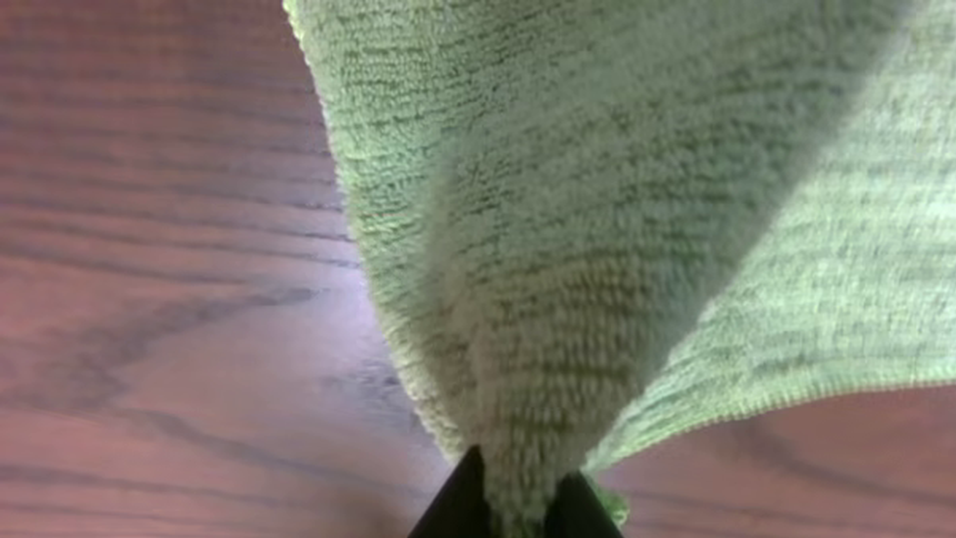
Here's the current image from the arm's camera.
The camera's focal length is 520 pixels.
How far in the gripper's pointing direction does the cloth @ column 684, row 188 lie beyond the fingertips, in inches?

Roughly 2.3in.

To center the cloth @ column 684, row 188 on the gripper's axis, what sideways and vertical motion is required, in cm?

Move 4.5cm to the right and 3.7cm up.

